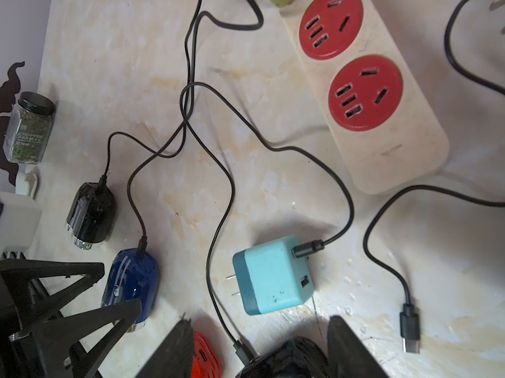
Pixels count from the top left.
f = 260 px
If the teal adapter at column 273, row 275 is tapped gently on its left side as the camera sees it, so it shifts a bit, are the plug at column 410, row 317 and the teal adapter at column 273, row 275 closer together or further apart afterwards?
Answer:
Closer together
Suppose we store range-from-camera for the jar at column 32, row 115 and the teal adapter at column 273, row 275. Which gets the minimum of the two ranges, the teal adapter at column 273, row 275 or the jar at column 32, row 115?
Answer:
The teal adapter
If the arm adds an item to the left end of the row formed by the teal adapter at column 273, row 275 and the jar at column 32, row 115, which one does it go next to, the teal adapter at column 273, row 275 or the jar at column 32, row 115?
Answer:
The jar
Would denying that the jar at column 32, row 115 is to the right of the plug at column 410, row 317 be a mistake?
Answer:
No
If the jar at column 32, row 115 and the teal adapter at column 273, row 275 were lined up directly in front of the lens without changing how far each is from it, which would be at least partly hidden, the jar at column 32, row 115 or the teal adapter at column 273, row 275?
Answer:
The jar
